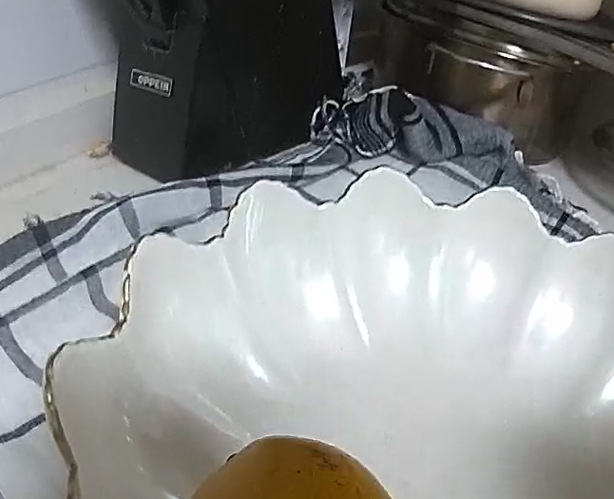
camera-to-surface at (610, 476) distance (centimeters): 22
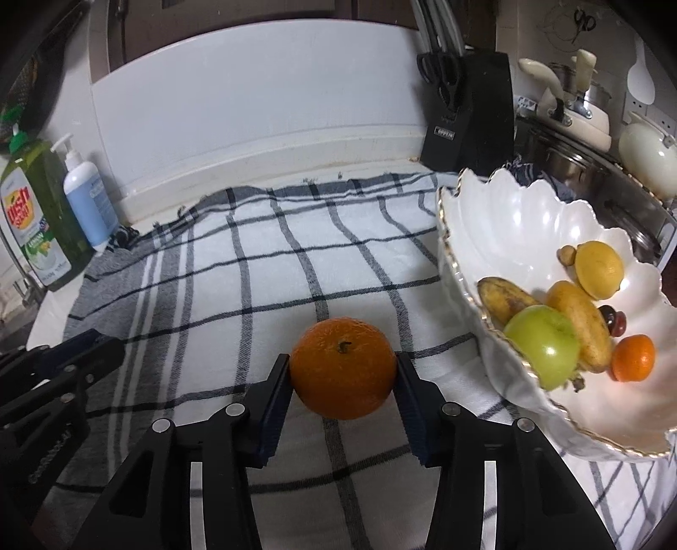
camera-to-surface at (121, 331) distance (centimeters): 17
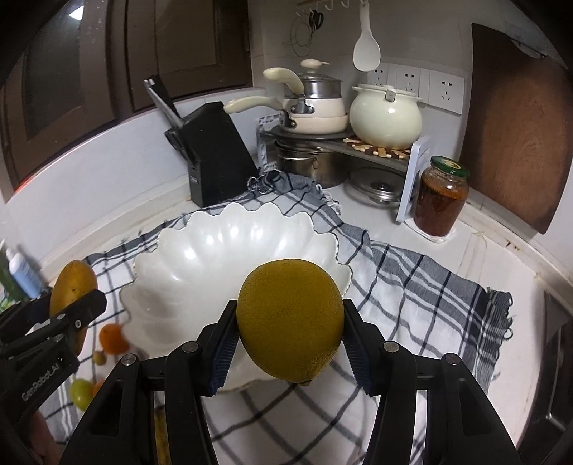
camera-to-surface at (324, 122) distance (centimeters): 43
